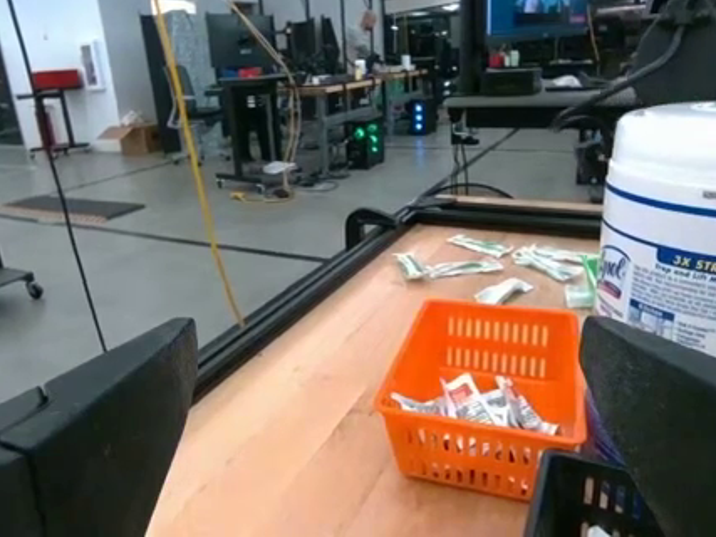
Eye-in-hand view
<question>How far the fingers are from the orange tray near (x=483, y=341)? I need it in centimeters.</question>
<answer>~31.5 centimeters.</answer>
